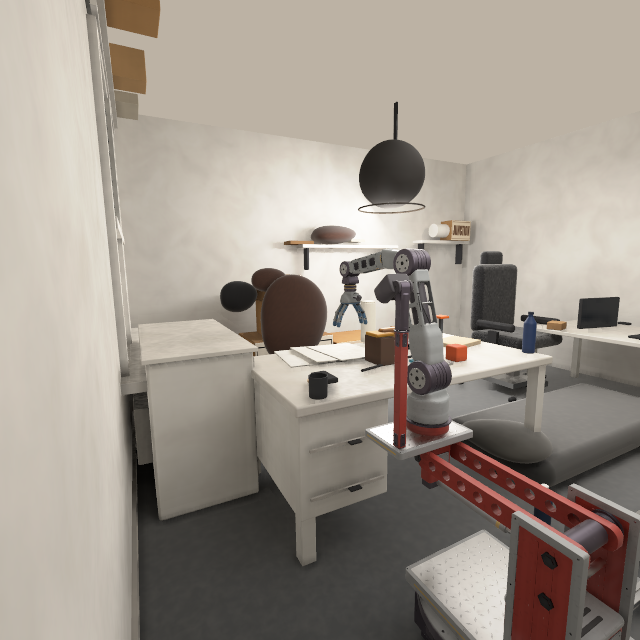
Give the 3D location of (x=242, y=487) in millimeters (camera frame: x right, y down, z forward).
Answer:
(-443, 957, 2095)

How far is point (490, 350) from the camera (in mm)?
2389

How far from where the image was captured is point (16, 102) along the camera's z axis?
1.367ft

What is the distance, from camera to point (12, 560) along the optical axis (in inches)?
11.43

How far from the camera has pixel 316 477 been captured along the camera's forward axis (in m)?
1.58

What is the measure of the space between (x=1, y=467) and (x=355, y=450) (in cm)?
151.1

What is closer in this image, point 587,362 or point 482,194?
point 587,362

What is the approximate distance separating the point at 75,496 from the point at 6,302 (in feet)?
1.19

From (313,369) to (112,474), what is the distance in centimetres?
110.4

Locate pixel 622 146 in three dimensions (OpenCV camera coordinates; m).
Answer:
(3.156, -1.810, 3.825)

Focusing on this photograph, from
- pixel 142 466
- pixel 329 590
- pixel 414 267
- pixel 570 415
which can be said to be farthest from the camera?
pixel 570 415

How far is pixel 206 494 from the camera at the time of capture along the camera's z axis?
200.4cm

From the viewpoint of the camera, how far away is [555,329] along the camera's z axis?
356.0cm

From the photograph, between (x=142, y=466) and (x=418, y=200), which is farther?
(x=418, y=200)

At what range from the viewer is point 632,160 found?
12.332 ft

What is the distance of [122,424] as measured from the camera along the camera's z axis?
172.9 cm

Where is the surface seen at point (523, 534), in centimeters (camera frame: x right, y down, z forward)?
(51.1, 53.9, 92.1)

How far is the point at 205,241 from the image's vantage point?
402.3 cm

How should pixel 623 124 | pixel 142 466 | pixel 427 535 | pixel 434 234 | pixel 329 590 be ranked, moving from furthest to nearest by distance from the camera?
pixel 434 234, pixel 623 124, pixel 142 466, pixel 427 535, pixel 329 590

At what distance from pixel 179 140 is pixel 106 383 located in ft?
11.24

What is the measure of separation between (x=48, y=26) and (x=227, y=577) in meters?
1.87

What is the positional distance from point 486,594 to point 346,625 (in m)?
0.54

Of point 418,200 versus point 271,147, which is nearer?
point 271,147
